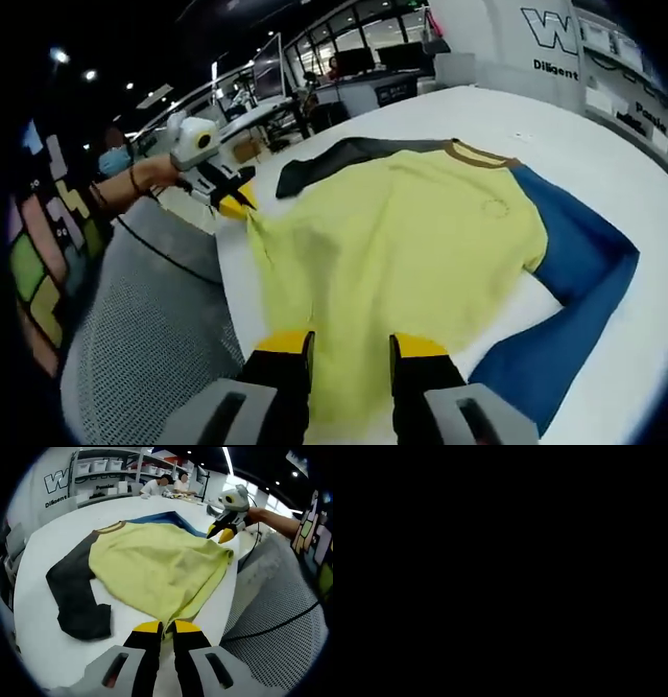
- Which of the point at <152, 531> or the garment at <156, 566> is the shorter distance from the camera?
- the garment at <156, 566>
- quick check: the point at <105, 595> or the point at <205, 592> closer to cam?
- the point at <105, 595>
- Determine the additional camera distance of the point at <234, 546> over the point at <127, 602>.
- approximately 9.7 inches
- Between the garment at <156, 566> and the point at <115, 544>, what's the distance?
- approximately 5.5 inches
